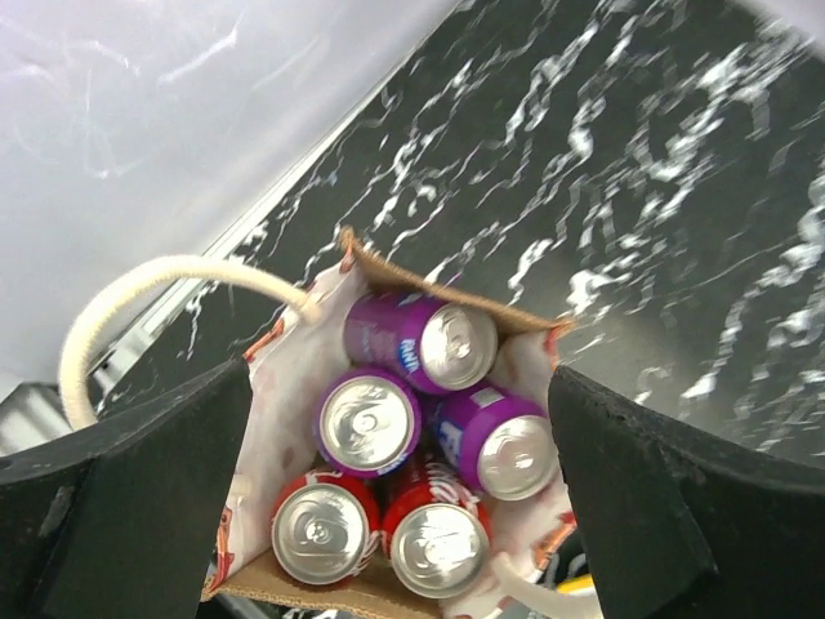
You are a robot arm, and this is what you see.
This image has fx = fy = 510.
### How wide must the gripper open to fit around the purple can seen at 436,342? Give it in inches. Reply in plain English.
I'd put it at 2.1 inches.

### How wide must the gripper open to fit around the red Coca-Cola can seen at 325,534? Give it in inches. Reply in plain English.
I'd put it at 2.4 inches.

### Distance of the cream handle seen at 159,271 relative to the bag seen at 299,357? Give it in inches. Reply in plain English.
It comes to 6.0 inches.

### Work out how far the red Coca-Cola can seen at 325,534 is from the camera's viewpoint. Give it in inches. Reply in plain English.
11.0 inches or so.

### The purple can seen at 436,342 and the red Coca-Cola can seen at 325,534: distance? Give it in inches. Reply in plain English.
Just about 4.9 inches.

